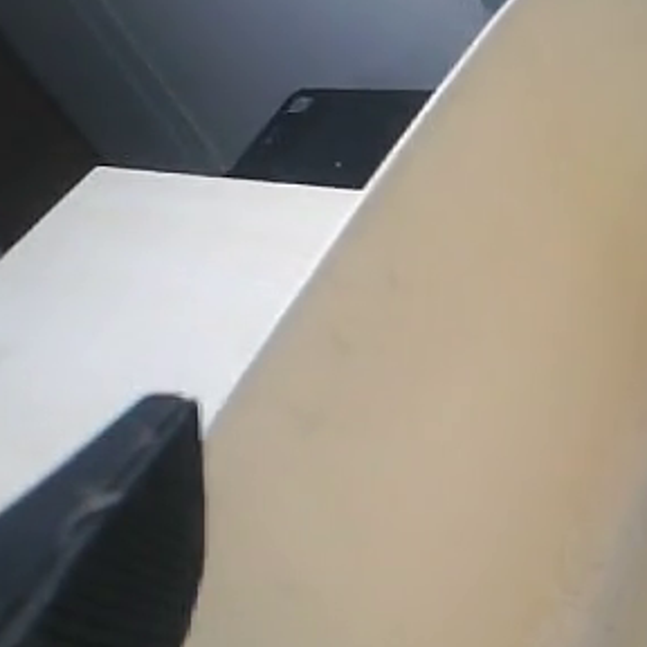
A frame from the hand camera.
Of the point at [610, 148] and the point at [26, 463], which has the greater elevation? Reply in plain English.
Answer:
Of the point at [610, 148] and the point at [26, 463], the point at [610, 148] is higher.
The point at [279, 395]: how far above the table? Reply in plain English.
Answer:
Relative to the table, the height of the point at [279, 395] is 12.6 centimetres.
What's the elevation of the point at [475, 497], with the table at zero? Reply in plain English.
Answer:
Relative to the table, the height of the point at [475, 497] is 5.3 centimetres.
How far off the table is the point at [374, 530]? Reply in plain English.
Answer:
Measured up from the table, the point at [374, 530] is at 8.1 centimetres.
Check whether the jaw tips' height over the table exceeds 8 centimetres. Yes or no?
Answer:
yes
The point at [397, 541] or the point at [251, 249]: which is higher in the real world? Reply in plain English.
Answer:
The one that's higher is the point at [397, 541].
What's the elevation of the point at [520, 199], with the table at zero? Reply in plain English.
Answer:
The point at [520, 199] is 9.4 centimetres above the table.
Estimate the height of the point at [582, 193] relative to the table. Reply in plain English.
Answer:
Measured up from the table, the point at [582, 193] is at 7.4 centimetres.
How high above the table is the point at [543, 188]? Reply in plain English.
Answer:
Relative to the table, the height of the point at [543, 188] is 8.9 centimetres.
